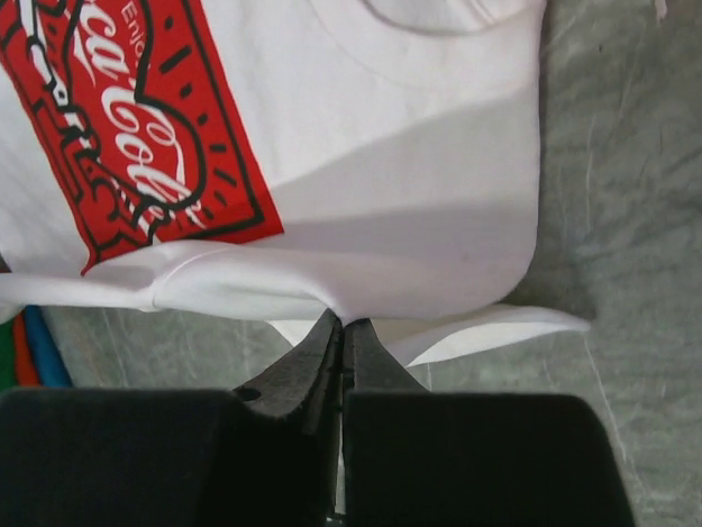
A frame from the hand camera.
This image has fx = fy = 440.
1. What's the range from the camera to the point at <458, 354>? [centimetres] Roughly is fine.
From where the picture was taken, the point at <458, 354> is about 23 centimeters away.
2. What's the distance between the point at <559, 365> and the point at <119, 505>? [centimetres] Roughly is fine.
The Euclidean distance from the point at <559, 365> to the point at <119, 505> measures 23 centimeters.
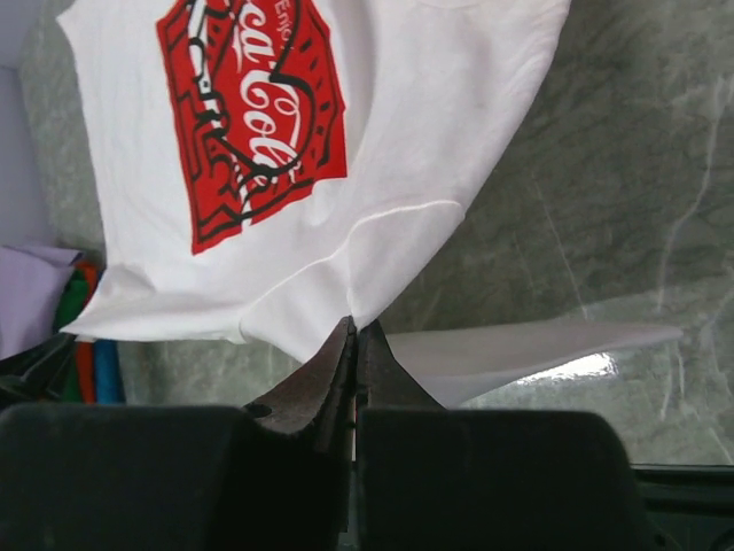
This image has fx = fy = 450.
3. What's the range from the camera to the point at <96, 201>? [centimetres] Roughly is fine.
From where the picture was taken, the point at <96, 201> is about 62 centimeters away.
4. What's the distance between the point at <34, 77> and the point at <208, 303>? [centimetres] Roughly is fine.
The Euclidean distance from the point at <34, 77> to the point at <208, 303> measures 59 centimeters.
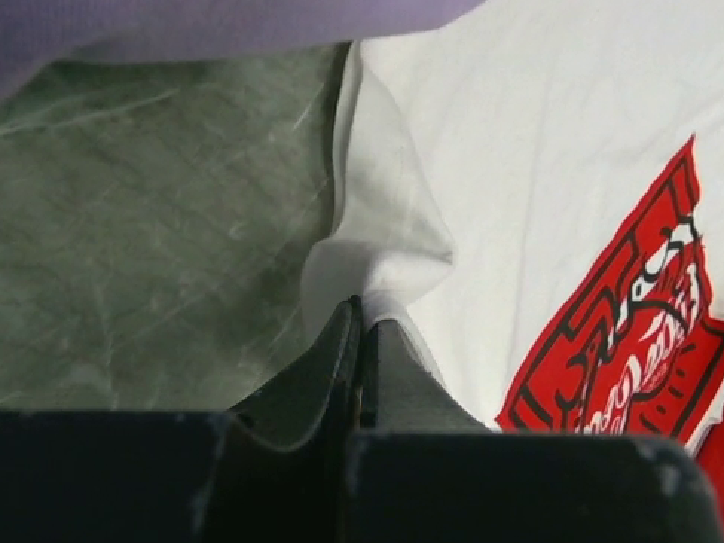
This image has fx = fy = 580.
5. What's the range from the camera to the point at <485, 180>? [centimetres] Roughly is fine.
From where the picture was taken, the point at <485, 180> is about 27 centimeters away.
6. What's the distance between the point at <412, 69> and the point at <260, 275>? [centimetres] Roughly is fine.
The Euclidean distance from the point at <412, 69> to the point at <260, 275> measures 10 centimeters.
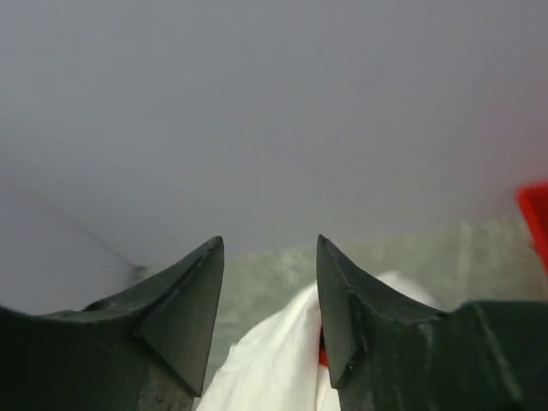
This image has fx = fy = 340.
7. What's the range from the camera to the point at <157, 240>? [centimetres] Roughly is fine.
From where the picture was taken, the point at <157, 240> is about 80 centimeters away.
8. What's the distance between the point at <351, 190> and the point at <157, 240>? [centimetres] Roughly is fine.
The Euclidean distance from the point at <351, 190> to the point at <157, 240> measures 49 centimeters.
